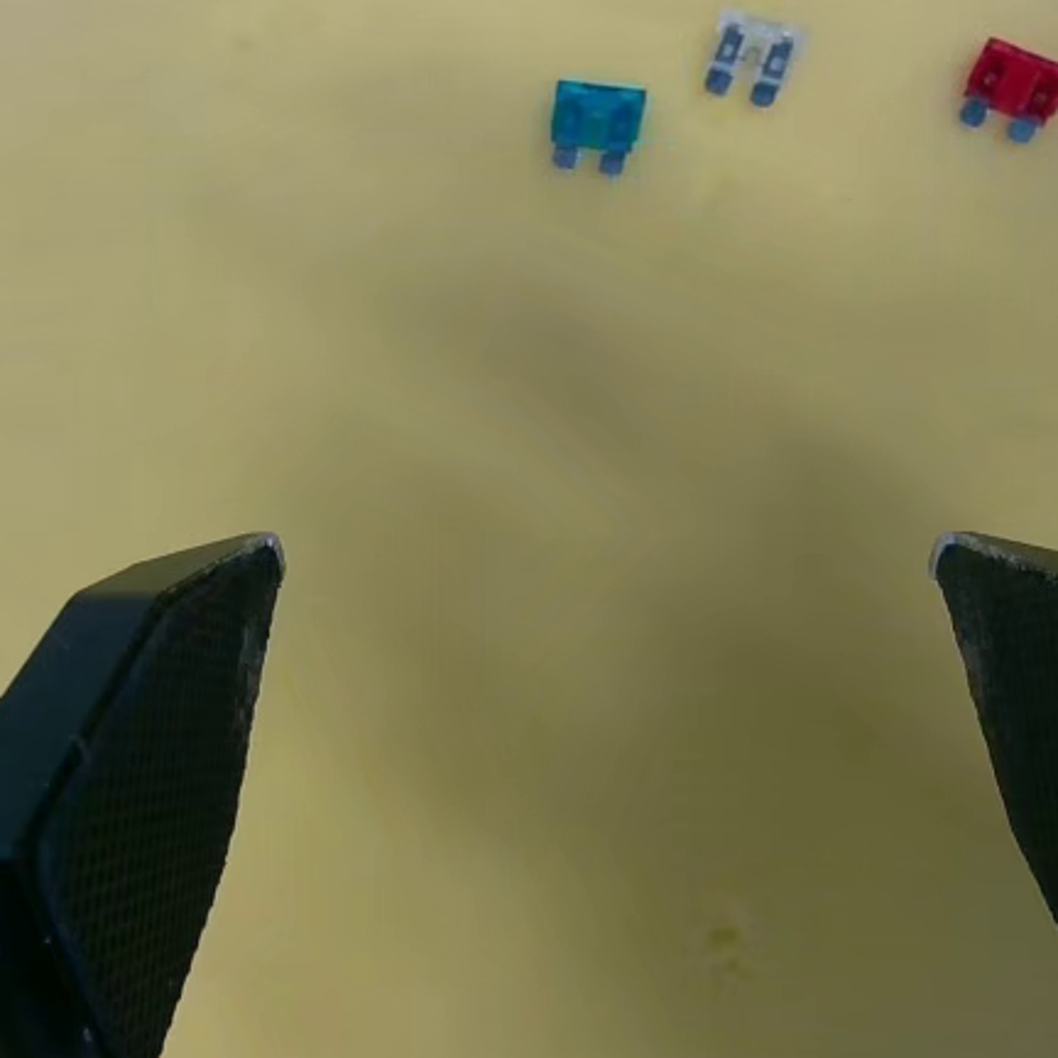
To fit around the teal fuse at pixel [596, 121], the fingers should spread 0.017 m.
The estimated distance from the teal fuse at pixel [596, 121] to the red fuse at pixel [1020, 84] is 0.083 m.
